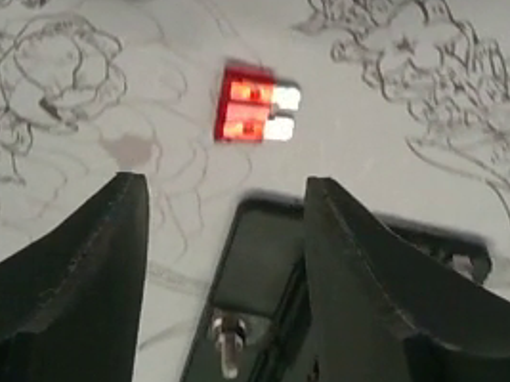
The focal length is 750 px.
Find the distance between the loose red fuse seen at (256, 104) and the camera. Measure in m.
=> 0.178
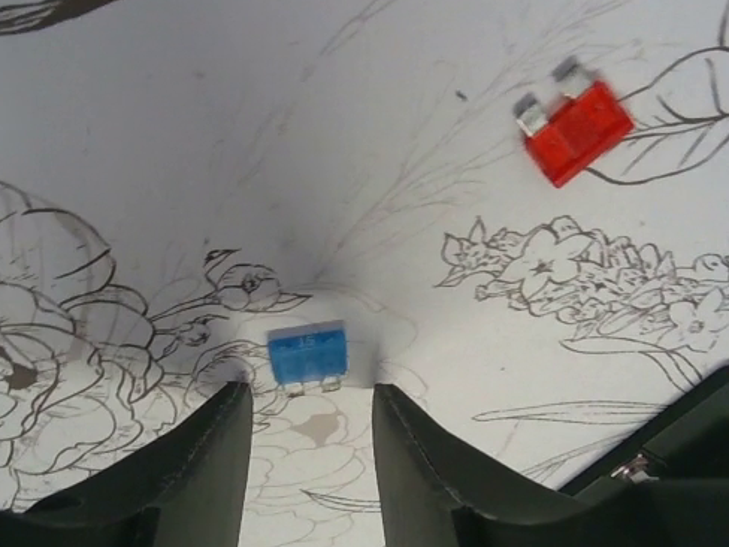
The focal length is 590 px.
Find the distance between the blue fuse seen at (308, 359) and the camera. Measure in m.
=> 0.146
